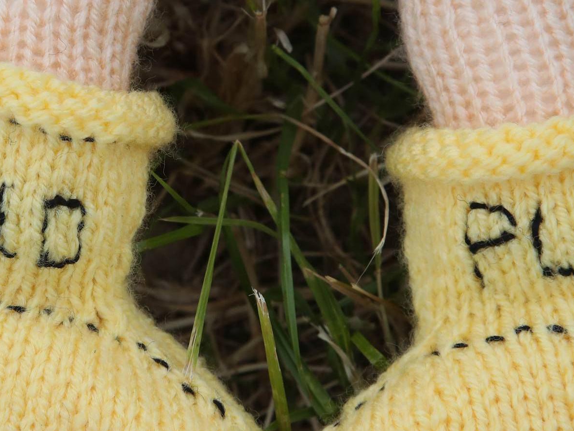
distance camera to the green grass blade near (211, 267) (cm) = 23
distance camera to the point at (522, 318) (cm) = 21
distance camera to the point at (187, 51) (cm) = 28
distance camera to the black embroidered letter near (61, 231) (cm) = 21
